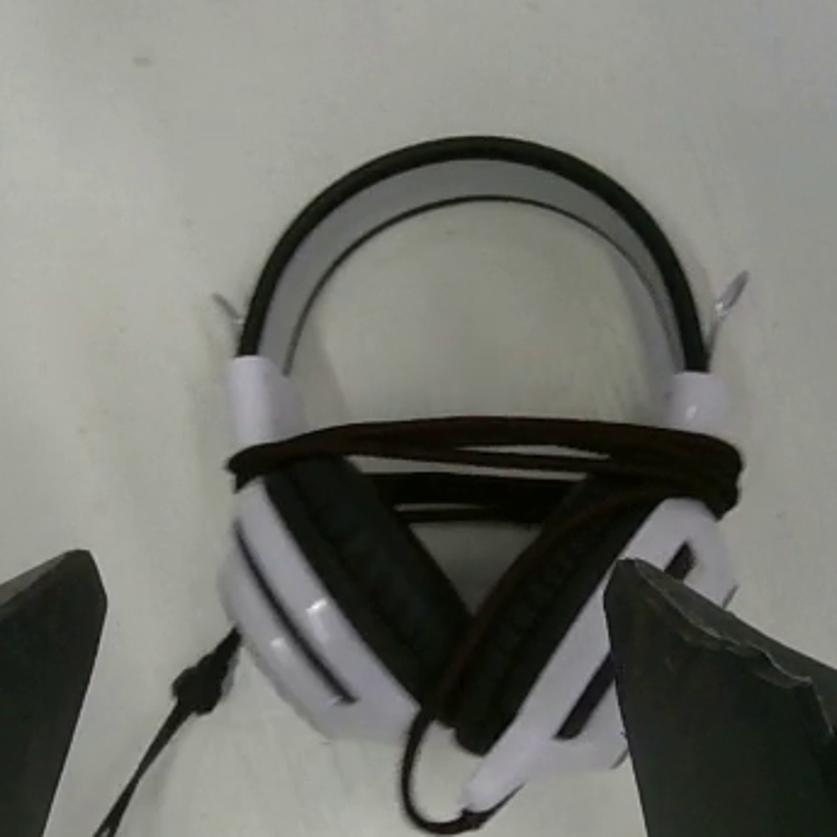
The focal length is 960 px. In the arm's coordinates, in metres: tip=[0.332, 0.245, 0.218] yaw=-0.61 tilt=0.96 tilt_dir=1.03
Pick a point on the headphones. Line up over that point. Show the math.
Headphones: pixel (351, 619)
Going straight down, the gripper lands at: (408, 566)
Offset right in the image ≈ -0.015 m
Offset up in the image ≈ -0.014 m
Image right, in the arm's axes = (cos(yaw), sin(yaw)) = (cos(-0.61), sin(-0.61)) = (0.820, -0.573)
Image up, in the arm's axes = (-sin(yaw), cos(yaw)) = (0.573, 0.820)
Move = offset right * image right + offset up * image up = -0.015 * (0.820, -0.573) + (-0.014) * (0.573, 0.820) = (-0.020, -0.003) m
New position = tip + move = (0.332, 0.245) + (-0.020, -0.003) = (0.312, 0.242) m
Distance to move = sqrt((-0.020)^2 + (-0.003)^2) = 0.02022 m
Lined up before the move (within 0.02 m)? 0.02022 >= 0.02, so no
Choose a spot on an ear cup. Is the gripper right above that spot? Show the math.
Ear cup: pixel (395, 594)
Going straight down, the gripper lands at: (408, 566)
Offset right in the image ≈ -0.003 m
Offset up in the image ≈ -0.007 m
Image right, in the arm's axes = (cos(yaw), sin(yaw)) = (cos(-0.61), sin(-0.61)) = (0.820, -0.573)
Image up, in the arm's axes = (-sin(yaw), cos(yaw)) = (0.573, 0.820)
Move = offset right * image right + offset up * image up = -0.003 * (0.820, -0.573) + (-0.007) * (0.573, 0.820) = (-0.006, -0.004) m
New position = tip + move = (0.332, 0.245) + (-0.006, -0.004) = (0.326, 0.241) m
Distance to move = sqrt((-0.006)^2 + (-0.004)^2) = 0.007 m
Lined up (within 0.02 m)? 0.007 < 0.02, so yes
